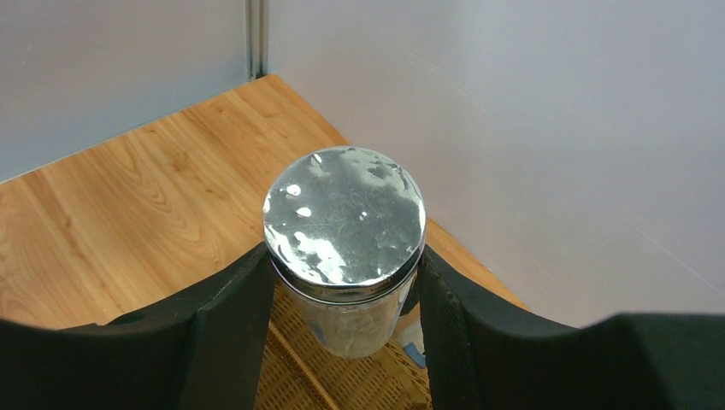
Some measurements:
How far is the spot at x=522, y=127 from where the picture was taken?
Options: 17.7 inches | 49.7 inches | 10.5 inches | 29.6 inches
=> 17.7 inches
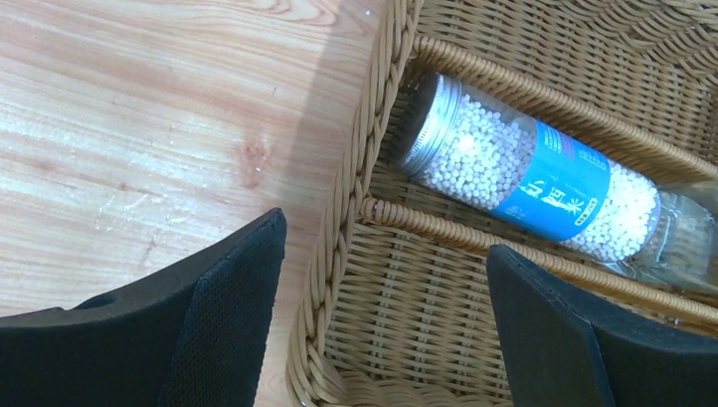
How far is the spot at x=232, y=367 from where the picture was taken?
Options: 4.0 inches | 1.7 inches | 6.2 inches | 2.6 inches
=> 4.0 inches
